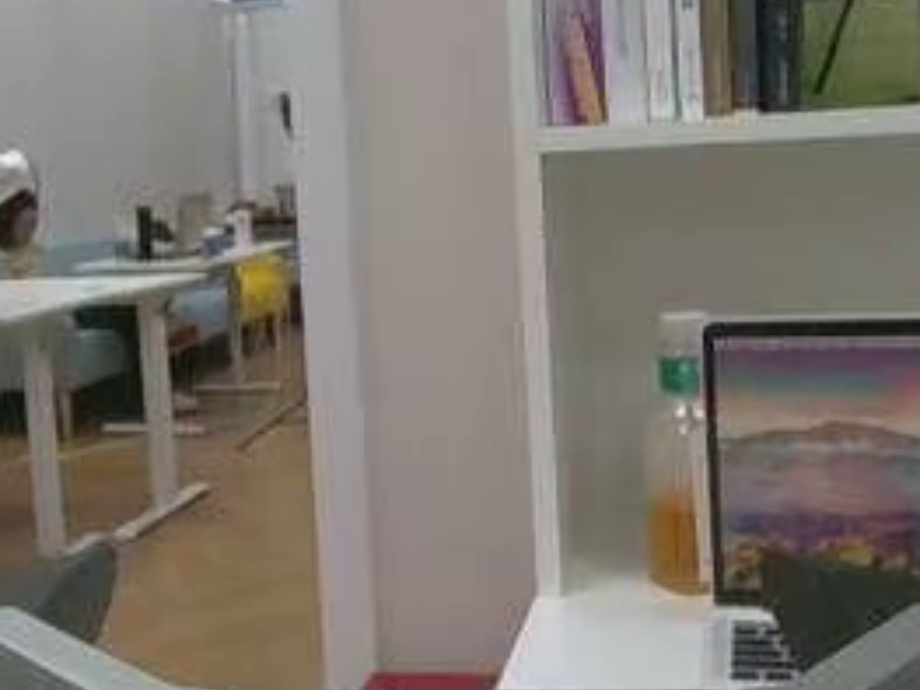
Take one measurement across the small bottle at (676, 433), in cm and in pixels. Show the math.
True size: about 20.1 cm
Edge pixels: (676, 316), (676, 590)
Apparent size = 590 - 316 = 274 px
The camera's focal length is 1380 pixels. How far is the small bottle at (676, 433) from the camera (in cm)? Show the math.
Distance from the camera = focal length * true size / apparent size = 1380 * 20.1 / 274 = 101.2 cm
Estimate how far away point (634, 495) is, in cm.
123.2
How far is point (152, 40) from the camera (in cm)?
640.4
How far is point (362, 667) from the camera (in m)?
1.323
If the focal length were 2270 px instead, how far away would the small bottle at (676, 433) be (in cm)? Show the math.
Distance from the camera = focal length * true size / apparent size = 2270 * 20.1 / 274 = 166.5 cm
